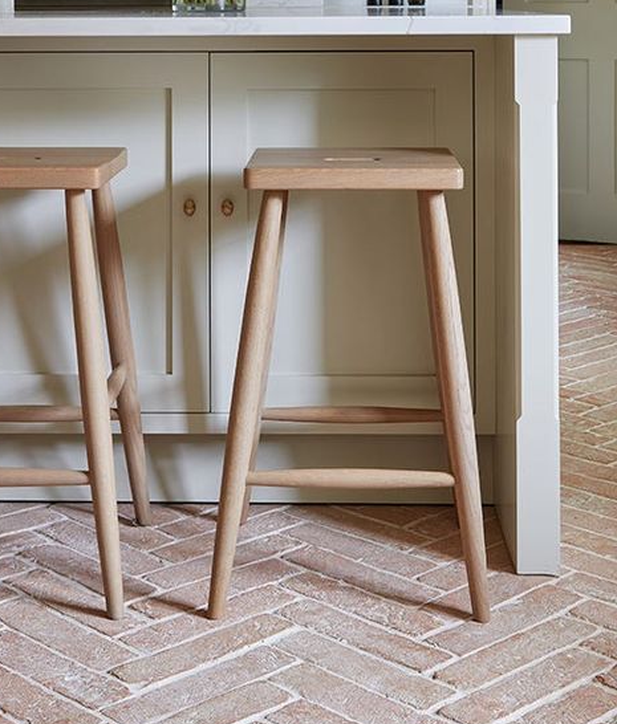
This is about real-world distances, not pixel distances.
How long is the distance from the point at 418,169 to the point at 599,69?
15.8 ft

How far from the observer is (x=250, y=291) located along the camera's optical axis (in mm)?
2486

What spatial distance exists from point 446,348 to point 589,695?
609mm

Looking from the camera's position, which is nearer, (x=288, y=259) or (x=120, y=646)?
(x=120, y=646)

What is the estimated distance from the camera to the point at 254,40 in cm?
289

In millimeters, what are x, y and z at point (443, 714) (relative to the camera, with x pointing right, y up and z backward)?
(190, -493, -2143)

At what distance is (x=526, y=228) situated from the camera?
2.65m

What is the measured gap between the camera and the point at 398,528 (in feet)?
9.72

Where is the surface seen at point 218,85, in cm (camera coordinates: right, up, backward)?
(-17, 53, -291)

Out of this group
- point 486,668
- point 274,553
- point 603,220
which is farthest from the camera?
point 603,220

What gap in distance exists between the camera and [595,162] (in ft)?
23.3

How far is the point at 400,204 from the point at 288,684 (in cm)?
107

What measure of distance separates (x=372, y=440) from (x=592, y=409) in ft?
3.55

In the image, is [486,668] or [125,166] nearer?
[486,668]

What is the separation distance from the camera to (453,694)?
2209 millimetres

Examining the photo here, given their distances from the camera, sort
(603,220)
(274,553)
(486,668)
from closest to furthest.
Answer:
(486,668), (274,553), (603,220)

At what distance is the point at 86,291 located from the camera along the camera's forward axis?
2.49 m

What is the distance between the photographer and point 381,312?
117 inches

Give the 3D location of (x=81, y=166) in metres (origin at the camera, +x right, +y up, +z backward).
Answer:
(-0.37, 0.32, -2.49)

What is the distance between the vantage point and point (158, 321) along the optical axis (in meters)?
3.00

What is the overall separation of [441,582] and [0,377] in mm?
977

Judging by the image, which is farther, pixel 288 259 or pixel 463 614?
pixel 288 259

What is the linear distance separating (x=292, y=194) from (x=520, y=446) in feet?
2.23
